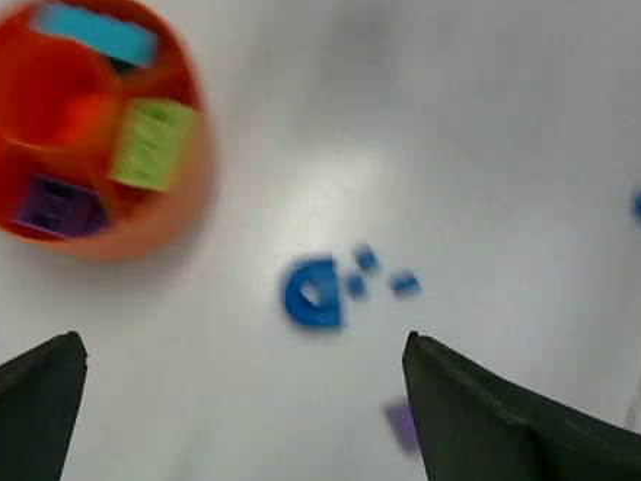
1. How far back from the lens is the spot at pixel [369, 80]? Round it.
Maybe 41 cm.
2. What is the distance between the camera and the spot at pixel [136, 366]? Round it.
The camera is 36 cm from the spot at pixel [136, 366].
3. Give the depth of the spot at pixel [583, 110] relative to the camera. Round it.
41 cm from the camera.
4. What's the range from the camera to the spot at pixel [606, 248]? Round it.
39 cm or so.
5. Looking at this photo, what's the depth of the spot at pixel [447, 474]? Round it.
Looks like 12 cm.
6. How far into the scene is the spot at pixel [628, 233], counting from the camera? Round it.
Maybe 39 cm.
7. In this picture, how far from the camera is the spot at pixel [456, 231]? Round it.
39 cm, roughly.
